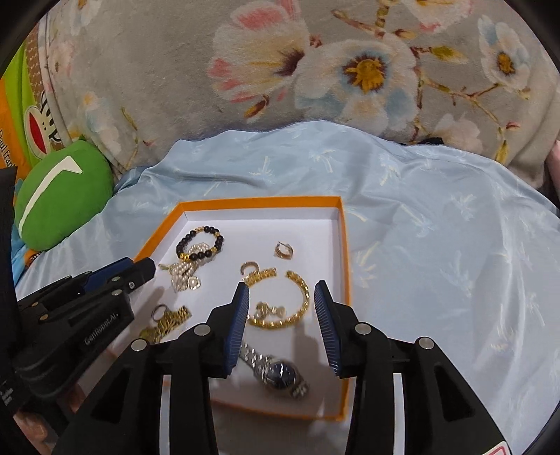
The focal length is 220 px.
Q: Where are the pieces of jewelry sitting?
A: They're inside the white box with the orange rim.
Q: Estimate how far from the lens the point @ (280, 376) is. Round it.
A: From where the picture was taken, the point @ (280, 376) is about 11 cm away.
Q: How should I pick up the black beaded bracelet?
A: Pinch the beads gently, lift slowly
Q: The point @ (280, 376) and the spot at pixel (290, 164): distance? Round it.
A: Measured in 3D, the distance from the point @ (280, 376) to the spot at pixel (290, 164) is 26 cm.
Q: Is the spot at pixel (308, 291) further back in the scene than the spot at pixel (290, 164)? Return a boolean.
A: False
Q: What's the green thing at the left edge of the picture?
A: a rounded green cushion
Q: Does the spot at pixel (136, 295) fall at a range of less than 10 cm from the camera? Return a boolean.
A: False
